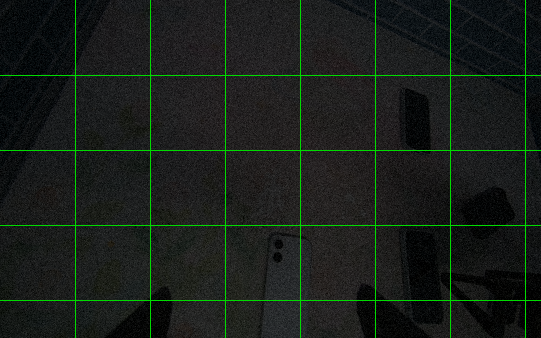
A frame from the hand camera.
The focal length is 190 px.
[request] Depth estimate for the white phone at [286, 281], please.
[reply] About 289 mm
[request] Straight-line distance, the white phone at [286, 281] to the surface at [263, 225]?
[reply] About 83 mm
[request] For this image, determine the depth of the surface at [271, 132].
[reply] About 346 mm
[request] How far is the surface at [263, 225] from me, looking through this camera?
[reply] About 305 mm
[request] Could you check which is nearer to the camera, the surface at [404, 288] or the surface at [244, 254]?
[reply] The surface at [244, 254]
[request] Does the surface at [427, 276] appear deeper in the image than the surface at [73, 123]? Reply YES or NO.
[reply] YES
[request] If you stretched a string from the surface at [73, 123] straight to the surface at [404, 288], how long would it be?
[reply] About 588 mm
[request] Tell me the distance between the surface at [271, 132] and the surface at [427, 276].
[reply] About 376 mm
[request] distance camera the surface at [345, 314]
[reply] About 305 mm
